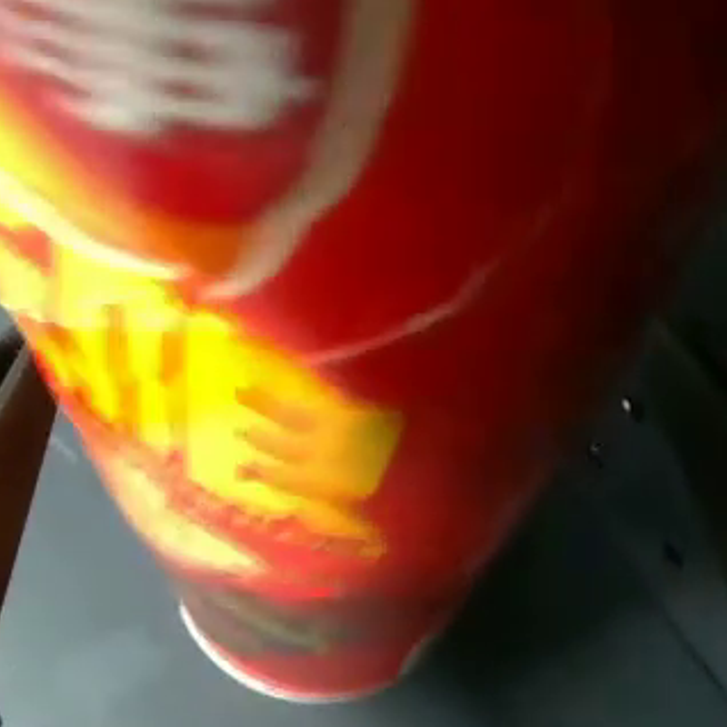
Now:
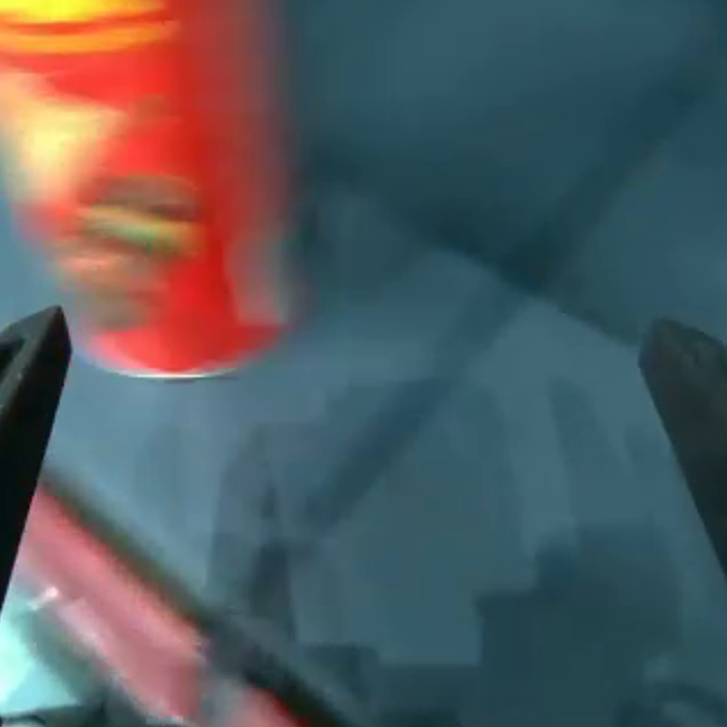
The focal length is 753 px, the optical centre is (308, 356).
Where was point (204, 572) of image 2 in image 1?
out of view
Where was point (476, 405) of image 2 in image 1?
out of view
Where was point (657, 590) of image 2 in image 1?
out of view
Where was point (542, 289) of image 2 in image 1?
out of view
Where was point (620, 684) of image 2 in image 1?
out of view
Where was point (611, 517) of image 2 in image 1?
out of view
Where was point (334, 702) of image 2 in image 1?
out of view
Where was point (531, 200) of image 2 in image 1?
out of view
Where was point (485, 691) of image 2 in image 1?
out of view
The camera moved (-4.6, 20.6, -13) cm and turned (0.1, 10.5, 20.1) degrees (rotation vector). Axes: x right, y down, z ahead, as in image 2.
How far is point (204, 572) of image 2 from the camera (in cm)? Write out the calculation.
Same point in image 1: out of view, so can't triangulate
Estimated depth ≈ 17.4 cm
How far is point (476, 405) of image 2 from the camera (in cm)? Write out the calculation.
Same point in image 1: out of view, so can't triangulate
Estimated depth ≈ 19.4 cm
